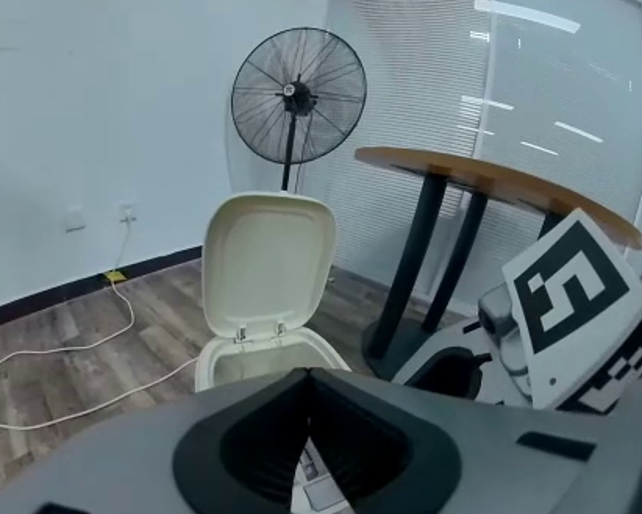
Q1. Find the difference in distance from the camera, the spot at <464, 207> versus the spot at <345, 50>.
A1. 0.25 meters

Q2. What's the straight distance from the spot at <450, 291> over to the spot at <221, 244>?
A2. 1.19 meters

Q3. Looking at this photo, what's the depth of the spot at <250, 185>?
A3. 1.70 meters

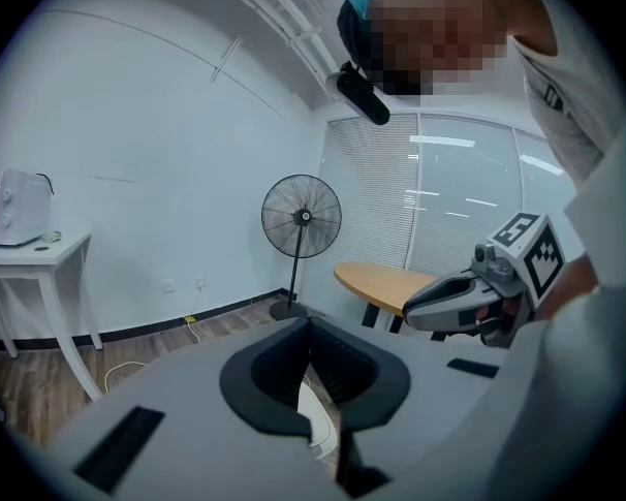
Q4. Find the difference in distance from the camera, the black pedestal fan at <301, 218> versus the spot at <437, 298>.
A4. 1.32 meters

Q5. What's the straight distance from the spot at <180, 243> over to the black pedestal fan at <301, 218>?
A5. 1.06 meters

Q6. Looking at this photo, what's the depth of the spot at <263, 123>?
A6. 1.29 meters

